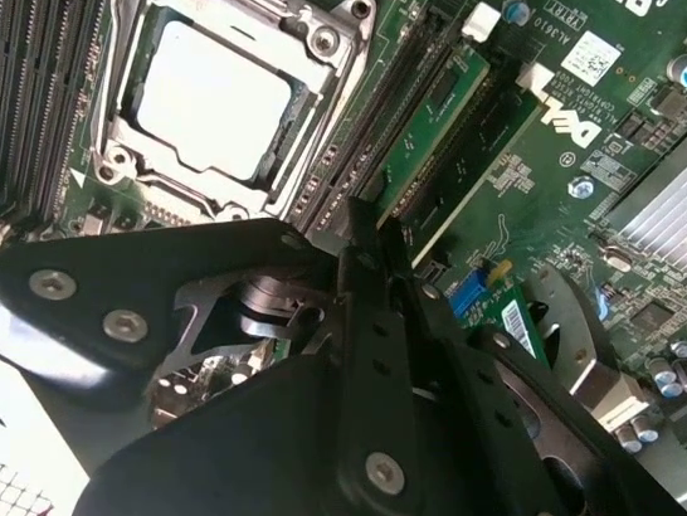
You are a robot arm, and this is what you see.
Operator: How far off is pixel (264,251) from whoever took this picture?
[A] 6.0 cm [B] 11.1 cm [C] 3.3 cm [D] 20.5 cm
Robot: B
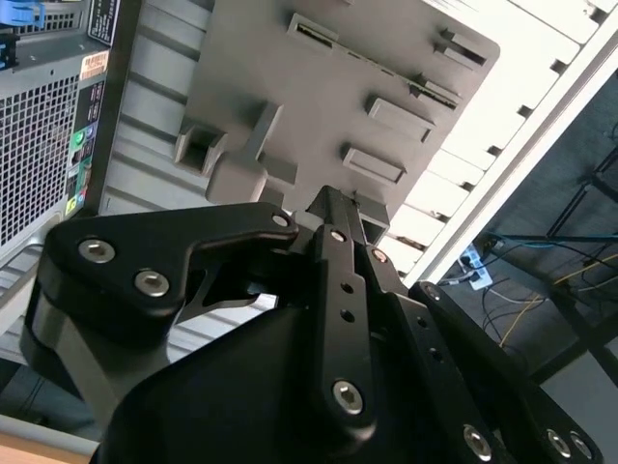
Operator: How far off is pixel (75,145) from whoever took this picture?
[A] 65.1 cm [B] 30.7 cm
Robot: B
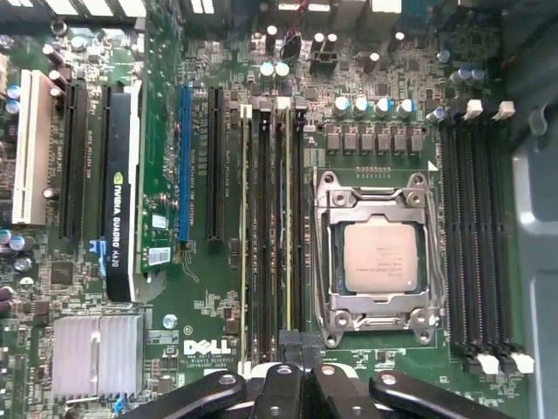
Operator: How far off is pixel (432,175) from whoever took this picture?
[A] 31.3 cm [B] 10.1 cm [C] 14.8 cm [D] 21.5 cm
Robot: D
